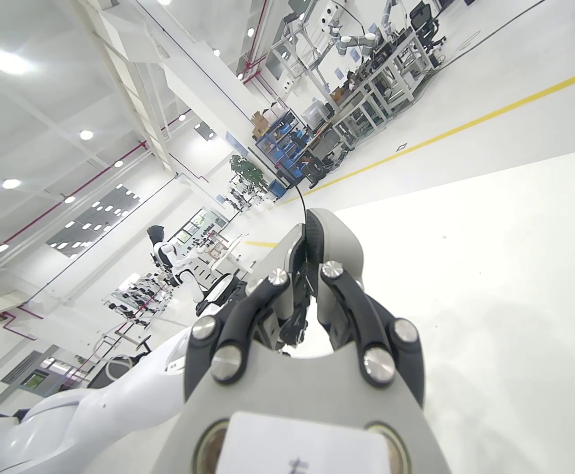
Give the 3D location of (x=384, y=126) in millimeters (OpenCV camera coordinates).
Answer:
(1461, -1746, 3668)

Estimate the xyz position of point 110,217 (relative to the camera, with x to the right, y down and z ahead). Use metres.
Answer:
(-5.567, -0.109, 5.750)

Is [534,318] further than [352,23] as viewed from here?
No

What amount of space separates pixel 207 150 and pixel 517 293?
7870 mm

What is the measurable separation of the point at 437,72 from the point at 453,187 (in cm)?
458.6

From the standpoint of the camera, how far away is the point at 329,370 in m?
0.06

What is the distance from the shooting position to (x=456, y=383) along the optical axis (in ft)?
0.82

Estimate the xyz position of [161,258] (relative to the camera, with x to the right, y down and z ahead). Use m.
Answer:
(-1.797, 0.458, 2.497)

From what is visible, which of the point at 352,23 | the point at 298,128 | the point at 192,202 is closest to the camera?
the point at 352,23

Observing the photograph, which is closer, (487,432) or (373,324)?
(373,324)

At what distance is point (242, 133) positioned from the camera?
4738mm

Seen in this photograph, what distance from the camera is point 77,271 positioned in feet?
16.41

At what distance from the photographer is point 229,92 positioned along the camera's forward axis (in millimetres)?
4636

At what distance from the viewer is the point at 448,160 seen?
1.71 m

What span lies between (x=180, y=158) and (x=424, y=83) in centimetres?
692.4

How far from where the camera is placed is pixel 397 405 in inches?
2.15

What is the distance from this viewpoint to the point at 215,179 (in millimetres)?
6762

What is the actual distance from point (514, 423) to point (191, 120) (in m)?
8.33

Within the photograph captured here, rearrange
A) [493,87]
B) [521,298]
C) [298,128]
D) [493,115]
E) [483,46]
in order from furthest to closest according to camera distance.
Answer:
[298,128], [483,46], [493,87], [493,115], [521,298]

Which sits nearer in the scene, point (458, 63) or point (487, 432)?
point (487, 432)

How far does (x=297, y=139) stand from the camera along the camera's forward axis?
16.035 ft

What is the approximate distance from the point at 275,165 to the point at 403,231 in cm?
493.9

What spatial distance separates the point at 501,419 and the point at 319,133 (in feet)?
14.16
